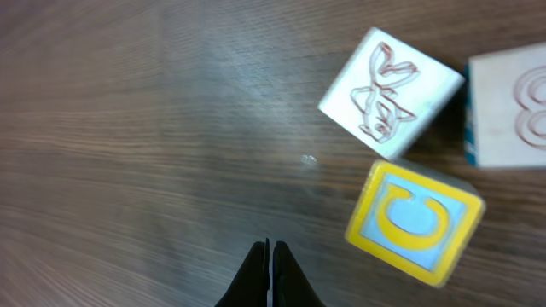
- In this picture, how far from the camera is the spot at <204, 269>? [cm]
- Somewhere near 16.6 cm.
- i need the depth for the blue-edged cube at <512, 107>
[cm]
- Somewhere near 6.8 cm.
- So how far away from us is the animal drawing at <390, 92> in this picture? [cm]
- It's about 8.2 cm away.
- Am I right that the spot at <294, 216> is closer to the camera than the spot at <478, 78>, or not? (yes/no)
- no
